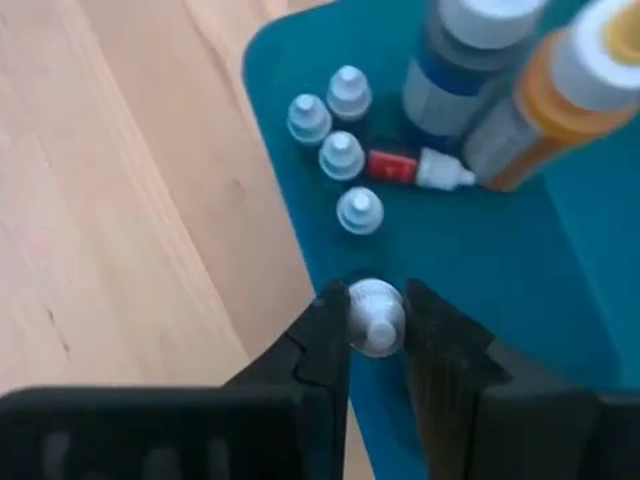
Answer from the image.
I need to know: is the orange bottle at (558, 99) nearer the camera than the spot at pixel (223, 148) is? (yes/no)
Yes
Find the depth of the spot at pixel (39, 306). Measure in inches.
7.9 in
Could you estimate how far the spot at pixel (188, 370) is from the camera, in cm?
19.4 cm
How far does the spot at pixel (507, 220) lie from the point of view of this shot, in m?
0.195 m
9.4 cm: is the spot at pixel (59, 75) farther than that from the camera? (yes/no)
Yes
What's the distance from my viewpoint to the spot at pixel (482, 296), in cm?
19.1 cm
